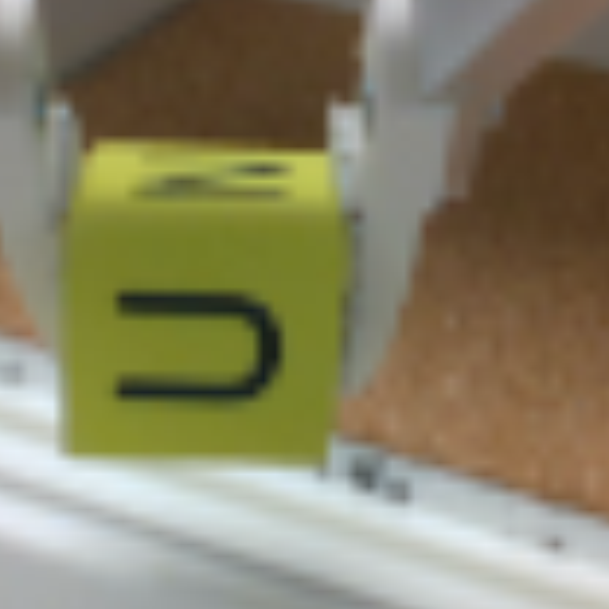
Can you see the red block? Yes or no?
No.

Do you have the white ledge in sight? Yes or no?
Yes.

